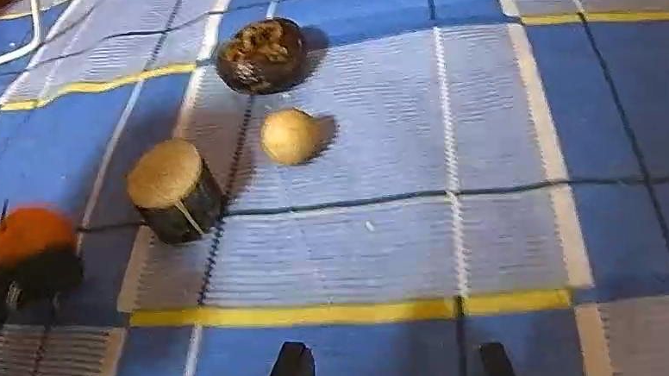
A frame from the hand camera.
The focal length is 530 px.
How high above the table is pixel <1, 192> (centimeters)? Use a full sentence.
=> Pixel <1, 192> is 0.0cm above the table.
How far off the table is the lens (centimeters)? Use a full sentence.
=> The lens's height over the table is 15.7cm.
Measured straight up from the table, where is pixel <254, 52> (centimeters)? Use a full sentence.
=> Pixel <254, 52> is 1.8cm above the table.
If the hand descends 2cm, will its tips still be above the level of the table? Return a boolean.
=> true
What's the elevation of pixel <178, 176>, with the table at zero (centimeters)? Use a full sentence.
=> Relative to the table, the height of pixel <178, 176> is 2.2cm.
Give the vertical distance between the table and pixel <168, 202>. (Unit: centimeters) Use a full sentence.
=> Relative to the table, the height of pixel <168, 202> is 2.1cm.
